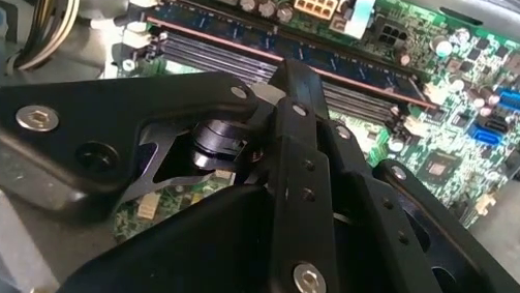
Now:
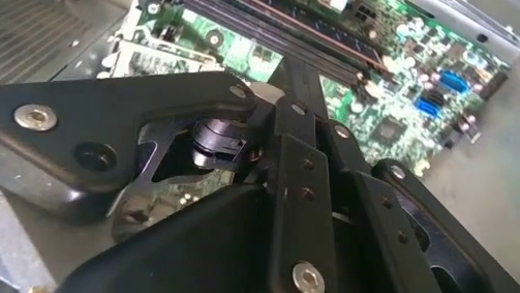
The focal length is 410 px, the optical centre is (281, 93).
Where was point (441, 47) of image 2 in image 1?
[497, 60]
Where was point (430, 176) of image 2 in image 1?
[498, 214]
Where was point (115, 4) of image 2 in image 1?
[86, 63]
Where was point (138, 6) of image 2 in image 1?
[113, 62]
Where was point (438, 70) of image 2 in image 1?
[495, 89]
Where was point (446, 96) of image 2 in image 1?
[508, 119]
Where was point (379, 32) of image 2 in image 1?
[414, 53]
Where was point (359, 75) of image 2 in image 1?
[394, 109]
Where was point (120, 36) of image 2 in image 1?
hidden
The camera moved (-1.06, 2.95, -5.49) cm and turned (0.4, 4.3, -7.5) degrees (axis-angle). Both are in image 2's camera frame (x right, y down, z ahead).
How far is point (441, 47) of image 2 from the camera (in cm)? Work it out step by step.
In image 1: (497, 60)
Lens distortion: small
With the camera's turn undone = (497, 60) rotated by (-0.4, -4.3, 7.5) degrees = (461, 89)
Parallax in y = 89 − 47 = 42 px
Pixels from centre = 89 − 93 = -4 px
Depth = (focal length × move down − pixels from centre × move ahead) ÷ parallax = (410 × 2.95 − (-4) × (-5.49)) ÷ 42 = (1209.5 − 21.96) ÷ 42 = 1187.54 ÷ 42 = 28.3 cm
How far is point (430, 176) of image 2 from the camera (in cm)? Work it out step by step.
In image 1: (498, 214)
Lens distortion: small
With the camera's turn undone = (498, 214) rotated by (-0.4, -4.3, 7.5) degrees = (444, 237)
Parallax in y = 237 − 176 = 61 px
Pixels from centre = 237 − 93 = 144 px
Depth = (focal length × move down − pixels from centre × move ahead) ÷ parallax = (410 × 2.95 − 144 × (-5.49)) ÷ 61 = (1209.5 − (-790.56)) ÷ 61 = 2000.06 ÷ 61 = 32.8 cm
